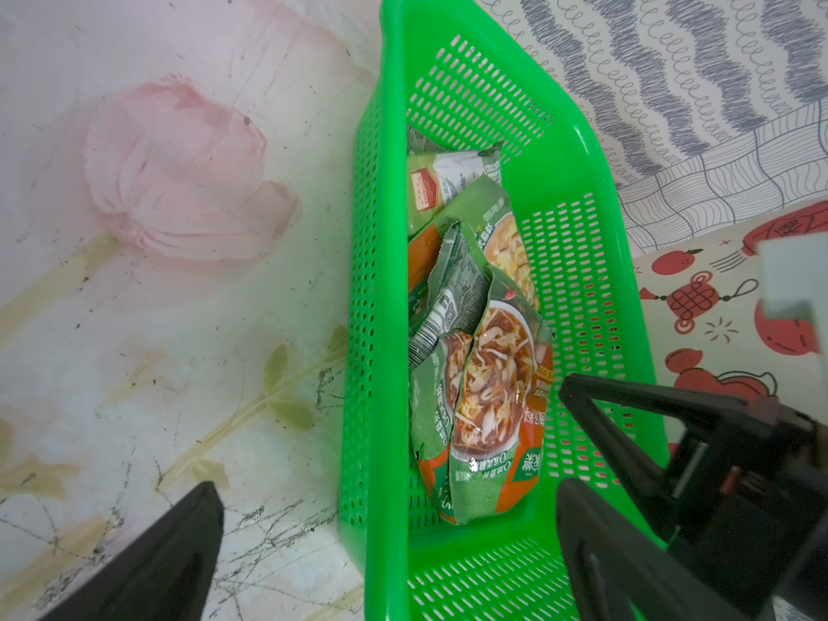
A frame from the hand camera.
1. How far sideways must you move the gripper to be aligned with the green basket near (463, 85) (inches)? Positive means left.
-2.3
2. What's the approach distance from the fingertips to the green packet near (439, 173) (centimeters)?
18.3
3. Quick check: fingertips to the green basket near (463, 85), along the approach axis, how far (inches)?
10.2
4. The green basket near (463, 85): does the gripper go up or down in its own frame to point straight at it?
up
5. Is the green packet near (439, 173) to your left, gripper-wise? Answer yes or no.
No.
